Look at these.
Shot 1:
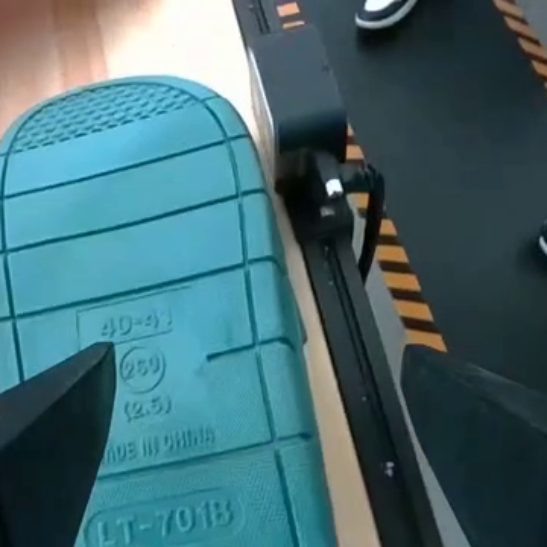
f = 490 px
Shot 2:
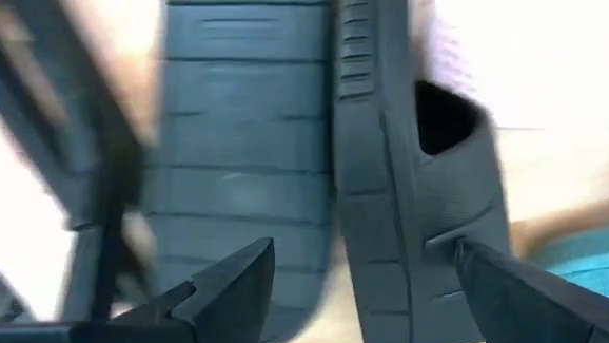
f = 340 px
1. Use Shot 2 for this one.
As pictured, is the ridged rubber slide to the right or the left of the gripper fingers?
right
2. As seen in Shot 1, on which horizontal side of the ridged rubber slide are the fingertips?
right
